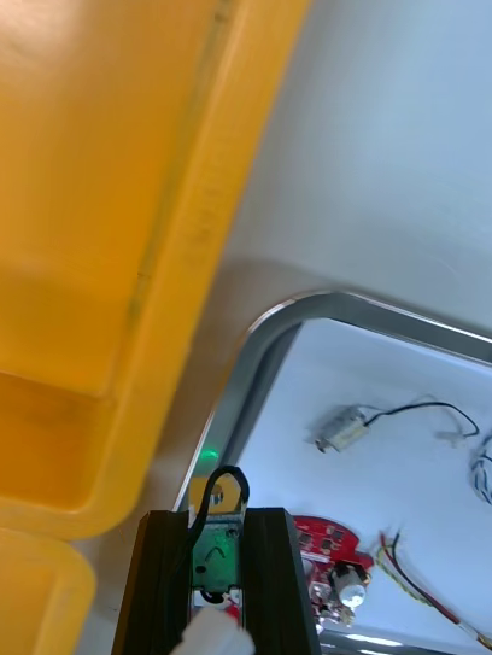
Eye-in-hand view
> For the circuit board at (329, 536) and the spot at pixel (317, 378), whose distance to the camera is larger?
The circuit board at (329, 536).
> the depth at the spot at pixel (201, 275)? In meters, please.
0.139 m.
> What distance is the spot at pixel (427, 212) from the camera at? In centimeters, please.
20.9 cm.
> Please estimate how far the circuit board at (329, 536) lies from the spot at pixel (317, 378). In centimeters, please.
10.7 cm.
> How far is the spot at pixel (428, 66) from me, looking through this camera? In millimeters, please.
183 mm.
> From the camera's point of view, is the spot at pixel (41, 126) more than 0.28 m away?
No.
